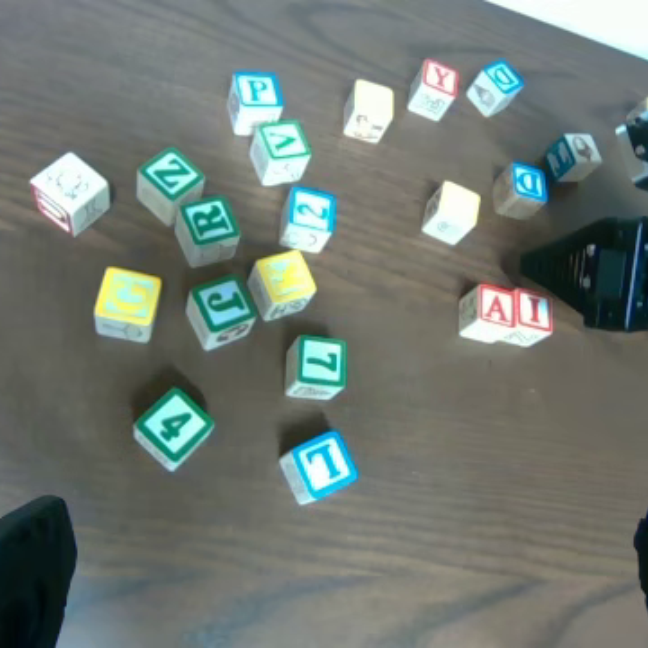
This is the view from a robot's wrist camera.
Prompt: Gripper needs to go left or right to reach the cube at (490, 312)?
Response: right

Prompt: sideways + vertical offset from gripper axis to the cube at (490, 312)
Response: right 9.4 cm, down 9.5 cm

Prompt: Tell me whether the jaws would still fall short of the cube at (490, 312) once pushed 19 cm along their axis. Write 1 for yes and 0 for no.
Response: 1

